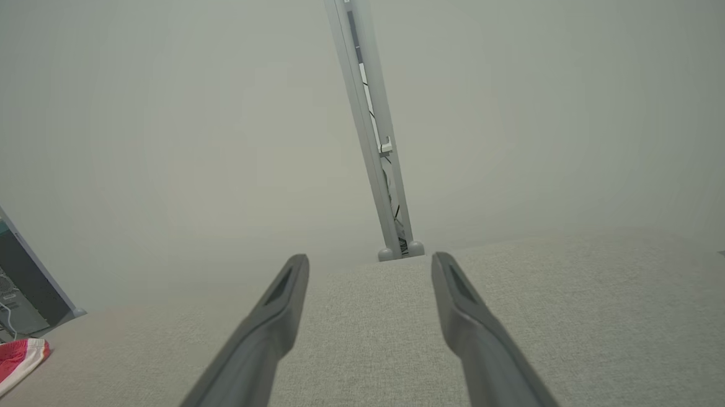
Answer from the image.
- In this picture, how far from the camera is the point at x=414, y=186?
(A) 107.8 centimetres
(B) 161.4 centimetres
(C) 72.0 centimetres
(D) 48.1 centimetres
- (C) 72.0 centimetres
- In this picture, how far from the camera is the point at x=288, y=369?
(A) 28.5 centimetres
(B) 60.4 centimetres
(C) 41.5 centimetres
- (A) 28.5 centimetres
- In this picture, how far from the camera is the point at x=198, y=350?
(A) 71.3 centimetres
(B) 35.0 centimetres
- (B) 35.0 centimetres
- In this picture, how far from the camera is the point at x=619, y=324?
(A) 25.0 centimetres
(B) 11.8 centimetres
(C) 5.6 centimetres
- (A) 25.0 centimetres
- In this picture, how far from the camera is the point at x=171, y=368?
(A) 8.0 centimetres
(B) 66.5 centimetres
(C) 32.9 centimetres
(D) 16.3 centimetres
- (C) 32.9 centimetres
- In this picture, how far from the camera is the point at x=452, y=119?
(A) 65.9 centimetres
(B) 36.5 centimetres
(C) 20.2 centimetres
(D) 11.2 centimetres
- (A) 65.9 centimetres
